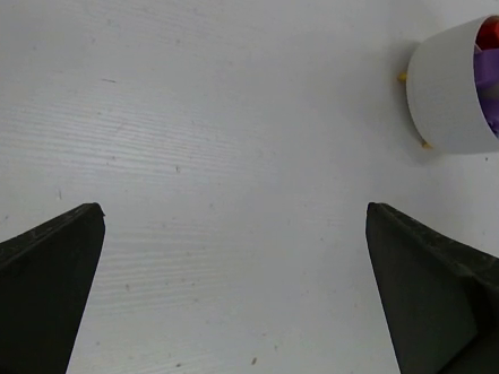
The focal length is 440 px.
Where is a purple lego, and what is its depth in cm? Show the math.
Location: (490, 72)
Edge pixels: (487, 50), (491, 85)
Span in the image = sqrt((491 - 487)^2 + (85 - 50)^2) = 35 px
True span ≈ 3.5 cm
Depth = focal length * true span / span in the image = 440 * 3.5 / 35 = 44.0 cm
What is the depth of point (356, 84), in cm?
47.4
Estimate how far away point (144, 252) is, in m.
0.322
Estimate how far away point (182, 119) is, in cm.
34.9
